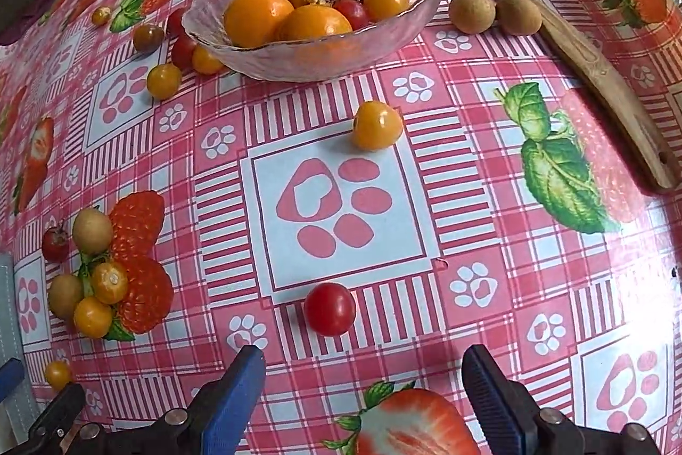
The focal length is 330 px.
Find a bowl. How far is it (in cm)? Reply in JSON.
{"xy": [342, 52], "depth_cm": 10.1}
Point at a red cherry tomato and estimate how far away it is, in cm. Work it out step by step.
Position in the image: (330, 307)
Edges: (329, 282), (329, 335)
Size in the image = 335 - 282 = 53 px
Physical size ≈ 2.0 cm
Distance from the camera = focal length · physical size / size in the image = 330 · 2.0 / 53 = 12.5 cm
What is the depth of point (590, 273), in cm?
12.3
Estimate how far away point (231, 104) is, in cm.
14.4
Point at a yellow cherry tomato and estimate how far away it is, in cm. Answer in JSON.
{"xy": [377, 127], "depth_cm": 12.0}
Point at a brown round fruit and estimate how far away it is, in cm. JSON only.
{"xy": [469, 11], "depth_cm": 12.0}
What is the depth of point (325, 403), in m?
0.13
